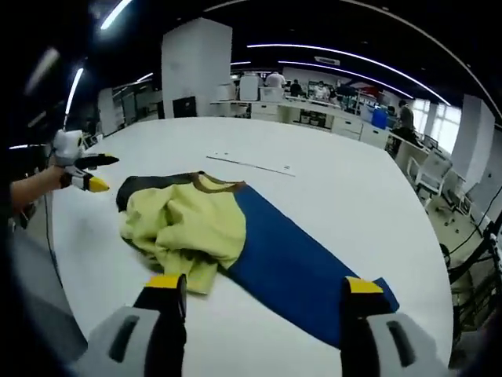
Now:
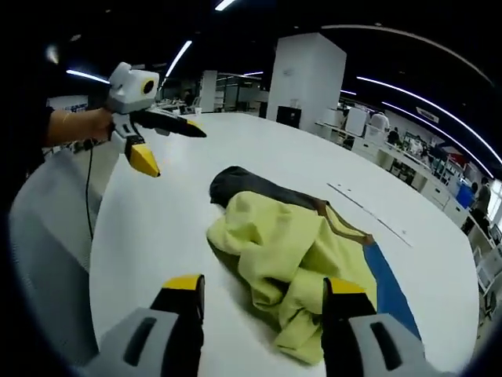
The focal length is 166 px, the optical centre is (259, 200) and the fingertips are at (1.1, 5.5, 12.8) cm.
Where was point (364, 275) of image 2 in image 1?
[234, 214]
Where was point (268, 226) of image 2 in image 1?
[148, 209]
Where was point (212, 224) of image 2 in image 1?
[121, 226]
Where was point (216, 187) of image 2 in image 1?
[117, 199]
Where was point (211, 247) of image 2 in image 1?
[124, 241]
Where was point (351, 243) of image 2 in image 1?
[222, 194]
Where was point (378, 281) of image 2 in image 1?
[247, 214]
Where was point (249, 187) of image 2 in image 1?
[136, 188]
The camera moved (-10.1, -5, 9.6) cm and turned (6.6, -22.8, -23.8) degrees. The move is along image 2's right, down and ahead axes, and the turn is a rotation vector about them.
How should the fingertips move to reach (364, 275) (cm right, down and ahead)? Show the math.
Match in image 1: (234, 214)
Lens distortion: too large to triangulate
Depth: about 19.5 cm
Right of the camera: about 15.8 cm
Down from the camera: about 11.2 cm
From the fingertips = (right, down, depth) - fingertips = (15.8, 11.2, 19.5) - (1.1, 5.5, 12.8) = (14.7, 5.7, 6.7) cm
Between the fingers? no
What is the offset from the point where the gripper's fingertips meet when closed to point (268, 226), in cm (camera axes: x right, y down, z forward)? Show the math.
Match in image 1: (148, 209)
Lens distortion: too large to triangulate
Depth: about 21.0 cm
Right of the camera = (x - centre x) * depth / focal length = (268 - 259) * 21.0 / 166 = 1.1 cm
Down from the camera = (y - centre y) * depth / focal length = (226 - 200) * 21.0 / 166 = 3.3 cm
From the fingertips = (right, down, depth) - fingertips = (1.1, 3.3, 21.0) - (1.1, 5.5, 12.8) = (0.0, -2.2, 8.2) cm
Between the fingers? no
